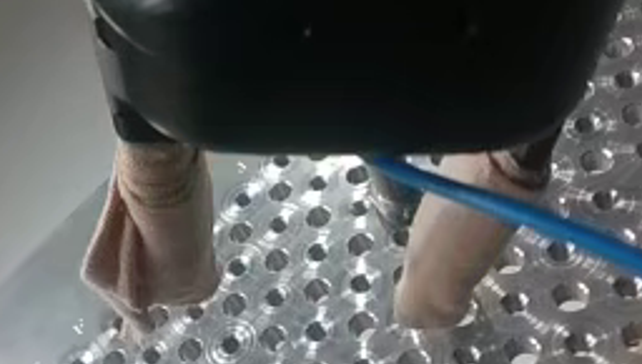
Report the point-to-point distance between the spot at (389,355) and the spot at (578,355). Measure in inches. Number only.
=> 1.9
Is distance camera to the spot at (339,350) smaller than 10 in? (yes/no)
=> Yes.
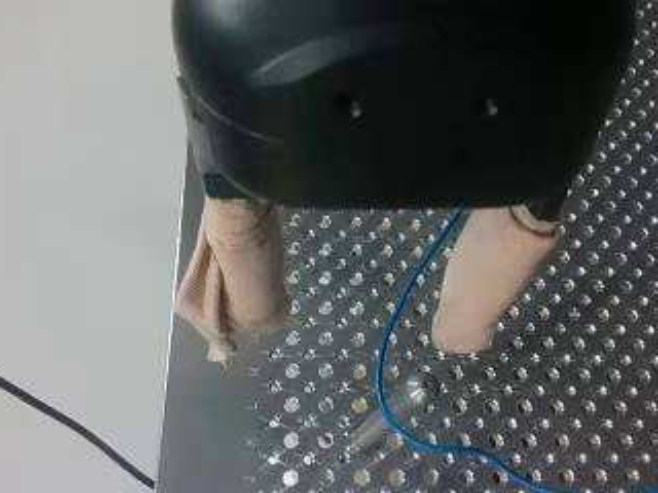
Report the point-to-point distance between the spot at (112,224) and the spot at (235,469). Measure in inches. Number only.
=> 6.8
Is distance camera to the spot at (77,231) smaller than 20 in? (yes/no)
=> Yes.
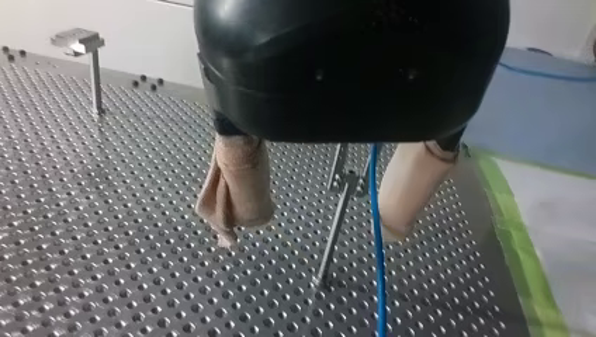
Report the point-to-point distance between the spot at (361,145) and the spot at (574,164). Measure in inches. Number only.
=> 15.0
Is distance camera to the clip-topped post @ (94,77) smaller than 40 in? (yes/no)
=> Yes.
